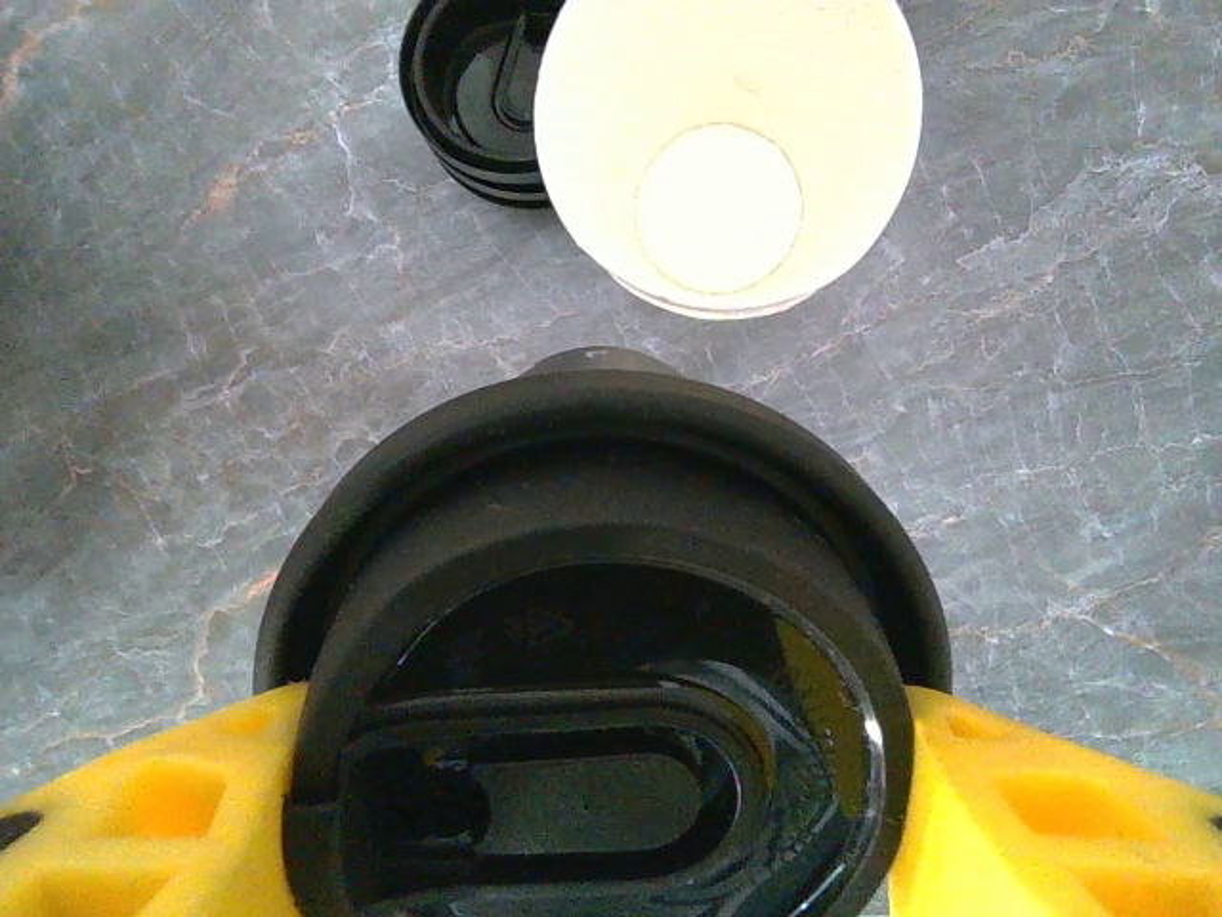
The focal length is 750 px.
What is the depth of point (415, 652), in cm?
7.9
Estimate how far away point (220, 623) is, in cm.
35.4
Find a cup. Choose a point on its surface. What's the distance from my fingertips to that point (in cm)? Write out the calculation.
Where the fingertips would meet: pixel (621, 733), depth ≈ 9.3 cm
Cup: pixel (728, 142), depth ≈ 26.7 cm
Forward = object depth - fingertip depth = 26.7 - 9.3 = 17.4 cm
Right of the fingertips ≈ 3.9 cm
Down from the fingertips ≈ -14.6 cm
Distance = sqrt(forward^2 + right^2 + down^2) = sqrt(17.4^2 + 3.9^2 + (-14.6)^2) = 23.0 cm
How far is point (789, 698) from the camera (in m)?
0.081
